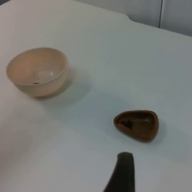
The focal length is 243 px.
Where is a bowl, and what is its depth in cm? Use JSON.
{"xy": [37, 71], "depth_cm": 65.5}
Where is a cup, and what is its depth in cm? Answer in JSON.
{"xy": [137, 125], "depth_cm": 52.3}
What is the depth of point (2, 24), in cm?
87.0
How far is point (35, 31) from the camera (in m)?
0.83
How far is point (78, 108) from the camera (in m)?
0.57
